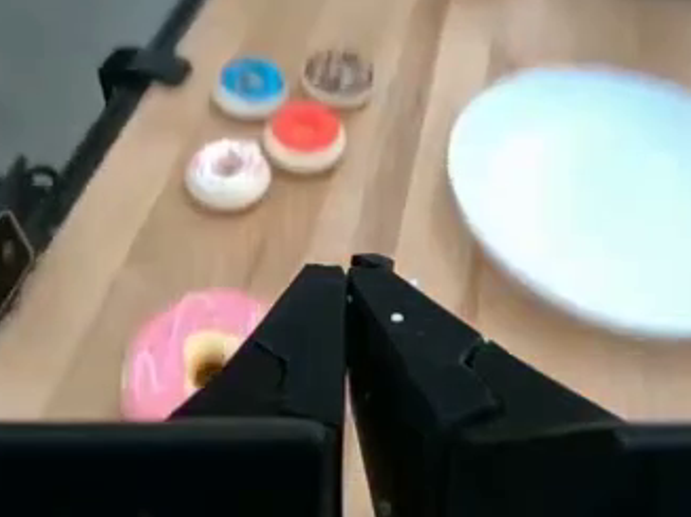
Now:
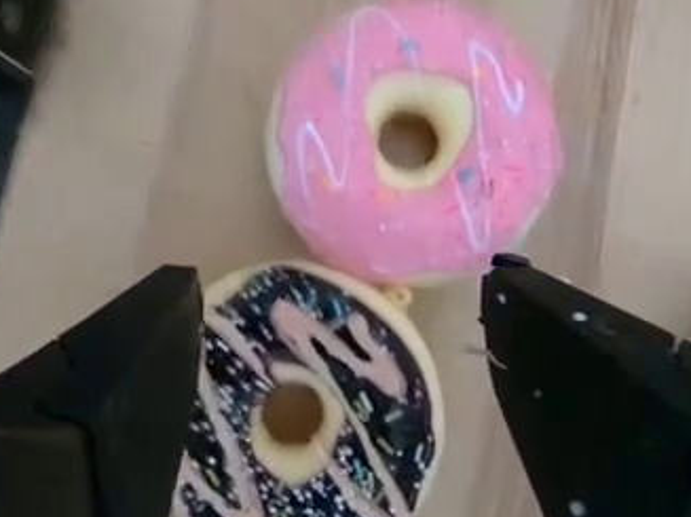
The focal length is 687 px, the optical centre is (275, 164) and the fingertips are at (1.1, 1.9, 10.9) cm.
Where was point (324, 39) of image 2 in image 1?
[167, 309]
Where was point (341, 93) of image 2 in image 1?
[169, 338]
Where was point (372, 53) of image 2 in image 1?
[192, 318]
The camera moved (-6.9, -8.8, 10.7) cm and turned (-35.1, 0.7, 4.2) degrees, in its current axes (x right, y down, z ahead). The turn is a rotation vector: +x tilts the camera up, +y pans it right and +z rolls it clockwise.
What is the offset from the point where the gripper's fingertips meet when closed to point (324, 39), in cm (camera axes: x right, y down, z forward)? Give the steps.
In image 1: (167, 309)
Lens distortion: small
With the camera's turn undone = (167, 309) rotated by (35.1, -0.7, -4.2) degrees = (146, -121)
Parallax in x = 146 − 324 = -178 px
Pixels from centre = 146 − 275 = -129 px
Depth = (focal length × move right − pixels from centre × move ahead) ÷ parallax = (687 × (-6.9) − (-129) × 10.7) ÷ (-178) = (-4740.3 − (-1380.3)) ÷ (-178) = -3360 ÷ (-178) = 18.9 cm
Right of the camera = (x − centre x) × depth ÷ focal length = (324 − 275) × 18.9 ÷ 687 = 1.3 cm
Down from the camera = (y − centre y) × depth ÷ focal length = (39 − 164) × 18.9 ÷ 687 = -3.4 cm
Offset = (right, down, depth) − fingertips = (1.3, -3.4, 18.9) − (1.1, 1.9, 10.9) = (0.2, -5.3, 8.0) cm
Between the fingers? no
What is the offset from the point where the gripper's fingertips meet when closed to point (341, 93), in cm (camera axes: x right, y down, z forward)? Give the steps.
In image 1: (169, 338)
Lens distortion: small
With the camera's turn undone = (169, 338) rotated by (35.1, -0.7, -4.2) degrees = (154, -90)
Parallax in x = 154 − 341 = -187 px
Pixels from centre = 154 − 275 = -121 px
Depth = (focal length × move right − pixels from centre × move ahead) ÷ parallax = (687 × (-6.9) − (-121) × 10.7) ÷ (-187) = (-4740.3 − (-1294.7)) ÷ (-187) = -3445.6 ÷ (-187) = 18.4 cm
Right of the camera = (x − centre x) × depth ÷ focal length = (341 − 275) × 18.4 ÷ 687 = 1.8 cm
Down from the camera = (y − centre y) × depth ÷ focal length = (93 − 164) × 18.4 ÷ 687 = -1.9 cm
Offset = (right, down, depth) − fingertips = (1.8, -1.9, 18.4) − (1.1, 1.9, 10.9) = (0.7, -3.8, 7.5) cm
Between the fingers? no
